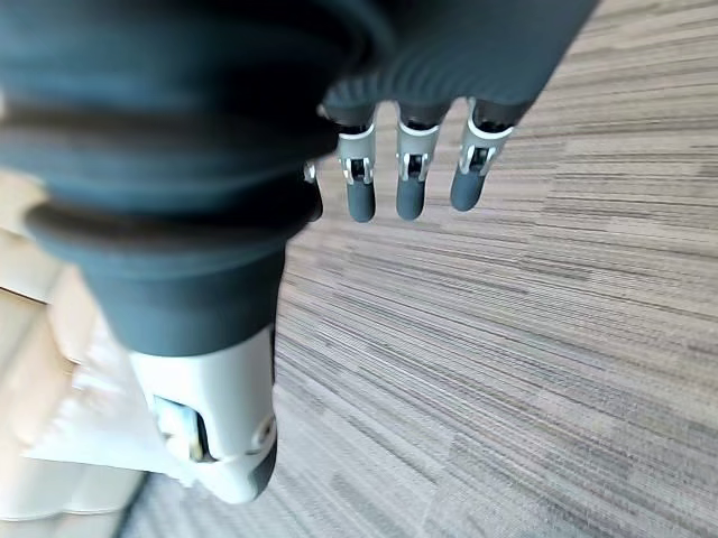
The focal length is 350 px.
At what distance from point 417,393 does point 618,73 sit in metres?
0.68

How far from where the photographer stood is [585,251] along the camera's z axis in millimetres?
576

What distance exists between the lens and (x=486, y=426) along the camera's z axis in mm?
571

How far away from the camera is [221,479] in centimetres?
9.1

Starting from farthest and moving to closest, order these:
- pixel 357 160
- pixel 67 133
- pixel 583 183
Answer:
pixel 583 183, pixel 357 160, pixel 67 133

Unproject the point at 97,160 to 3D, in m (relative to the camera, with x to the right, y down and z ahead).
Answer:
(-0.030, -0.016, 0.044)

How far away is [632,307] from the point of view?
0.52 meters

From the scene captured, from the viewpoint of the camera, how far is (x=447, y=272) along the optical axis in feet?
2.32

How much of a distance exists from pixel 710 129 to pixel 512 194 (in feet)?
0.94

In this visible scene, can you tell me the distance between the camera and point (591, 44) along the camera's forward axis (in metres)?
0.68

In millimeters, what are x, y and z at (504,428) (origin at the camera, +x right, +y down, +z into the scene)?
(252, 223, 556)

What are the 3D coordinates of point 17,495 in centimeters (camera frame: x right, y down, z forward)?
(-79.0, 51.0, 84.4)

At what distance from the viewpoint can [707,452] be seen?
421 millimetres

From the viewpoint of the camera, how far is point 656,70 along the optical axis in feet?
1.96

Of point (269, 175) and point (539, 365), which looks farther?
point (539, 365)

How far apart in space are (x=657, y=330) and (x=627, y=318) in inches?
1.43

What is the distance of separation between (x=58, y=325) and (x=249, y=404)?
1079 mm

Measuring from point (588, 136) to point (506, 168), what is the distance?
138 mm

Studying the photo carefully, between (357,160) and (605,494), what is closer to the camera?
(357,160)

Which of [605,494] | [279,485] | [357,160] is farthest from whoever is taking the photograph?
[279,485]

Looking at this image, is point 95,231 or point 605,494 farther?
point 605,494

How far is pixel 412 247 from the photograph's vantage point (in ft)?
2.55

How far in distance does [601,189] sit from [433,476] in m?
0.55
